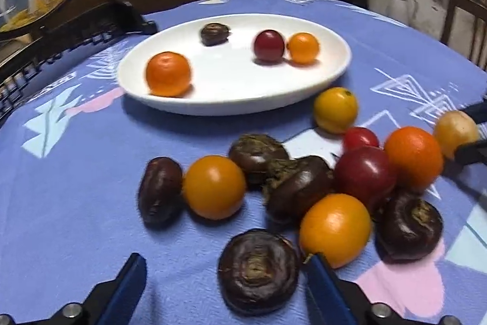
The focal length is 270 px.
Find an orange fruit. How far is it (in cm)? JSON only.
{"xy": [337, 226], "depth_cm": 11.4}
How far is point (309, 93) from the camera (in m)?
0.192
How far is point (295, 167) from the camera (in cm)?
13.5
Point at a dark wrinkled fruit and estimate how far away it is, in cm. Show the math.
Pixel: (257, 263)
Edge pixels: (217, 269), (298, 274)
Apparent size = √((298 - 217)² + (274 - 269)²) = 81 px
Real size ≈ 3.8 cm
Depth = focal length × real size / apparent size = 270 × 3.8 / 81 = 12.7 cm
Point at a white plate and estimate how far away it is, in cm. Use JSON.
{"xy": [229, 84], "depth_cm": 25.1}
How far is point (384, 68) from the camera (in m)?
0.261
